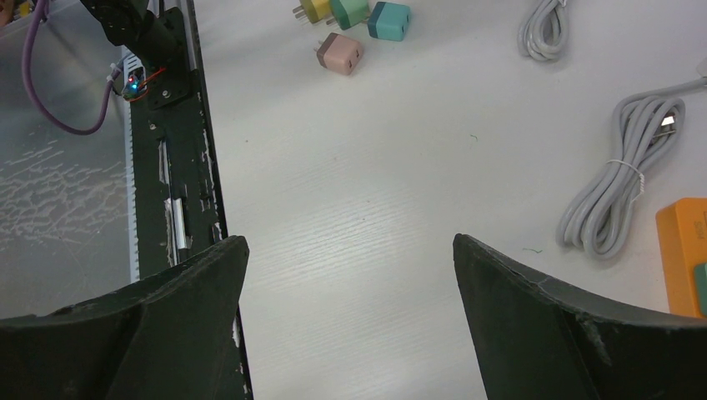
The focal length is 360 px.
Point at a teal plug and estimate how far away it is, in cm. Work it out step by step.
Pixel: (388, 21)
Endpoints: (369, 18), (408, 24)
Span in pixels = √((408 − 369)² + (24 − 18)²) = 39 px
True span ≈ 5.1 cm
Distance = focal length × true span ÷ span in pixels = 360 × 5.1 ÷ 39 = 47.1 cm
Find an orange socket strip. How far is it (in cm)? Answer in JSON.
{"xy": [681, 218], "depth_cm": 29.8}
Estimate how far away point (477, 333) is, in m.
0.122
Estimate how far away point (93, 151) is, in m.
0.530
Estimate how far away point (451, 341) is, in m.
0.333
